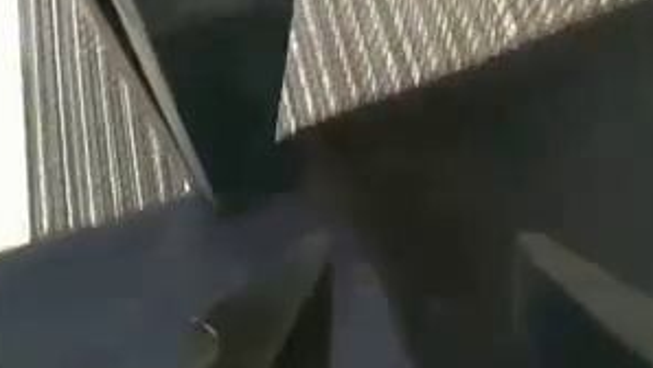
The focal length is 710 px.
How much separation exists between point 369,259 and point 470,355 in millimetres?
38

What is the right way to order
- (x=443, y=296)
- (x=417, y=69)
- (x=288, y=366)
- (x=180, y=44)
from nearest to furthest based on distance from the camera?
(x=288, y=366) → (x=180, y=44) → (x=443, y=296) → (x=417, y=69)

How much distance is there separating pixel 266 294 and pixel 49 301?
14.5cm

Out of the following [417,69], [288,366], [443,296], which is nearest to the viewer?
[288,366]

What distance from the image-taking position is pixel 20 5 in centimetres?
24.9

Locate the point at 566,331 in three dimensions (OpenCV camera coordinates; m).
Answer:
(0.028, 0.017, 0.084)

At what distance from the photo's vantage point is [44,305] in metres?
0.208

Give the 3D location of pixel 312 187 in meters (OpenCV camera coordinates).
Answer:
(-0.004, 0.001, 0.213)

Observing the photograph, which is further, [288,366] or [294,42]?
[294,42]

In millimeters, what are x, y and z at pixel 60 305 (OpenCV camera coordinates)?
(-75, 34, 207)

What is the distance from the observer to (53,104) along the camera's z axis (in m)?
0.233

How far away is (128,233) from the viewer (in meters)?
0.214

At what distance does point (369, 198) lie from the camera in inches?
8.23

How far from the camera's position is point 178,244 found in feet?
0.693

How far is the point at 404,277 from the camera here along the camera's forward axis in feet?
0.653

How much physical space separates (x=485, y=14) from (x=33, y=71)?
152 millimetres

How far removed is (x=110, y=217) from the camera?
0.216 meters

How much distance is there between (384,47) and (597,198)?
0.083 meters

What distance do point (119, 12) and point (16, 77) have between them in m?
0.129

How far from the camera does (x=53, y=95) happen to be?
0.769 feet

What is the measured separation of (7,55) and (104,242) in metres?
0.079

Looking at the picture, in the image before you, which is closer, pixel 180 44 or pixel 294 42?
pixel 180 44

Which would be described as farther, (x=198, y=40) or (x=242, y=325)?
(x=198, y=40)
